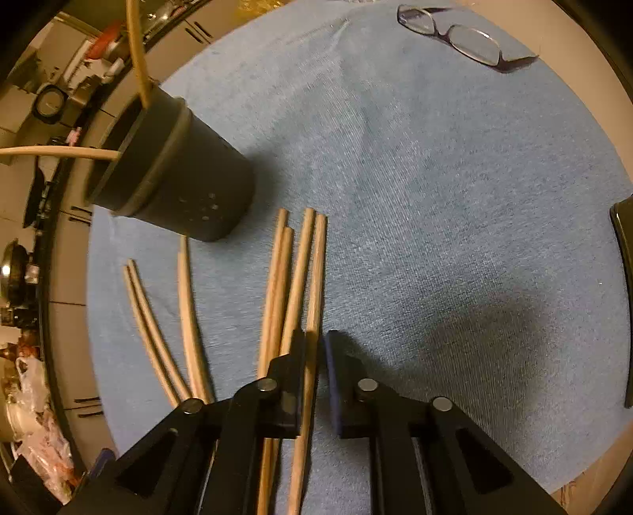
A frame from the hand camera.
In this image, the depth of point 465,124 is roughly 4.5 in.
In the real scene, point 210,180 and point 289,392 are separated by 4.7 in, point to point.
Ranking point 289,392 and point 502,267 by depth, the farther comes out as point 502,267.
In this photo, of point 210,180 and point 257,394, the more distant one is point 210,180.
Measured from the camera, point 460,229 is 4.4 in away.
The depth at point 359,315 is 5.0 in.
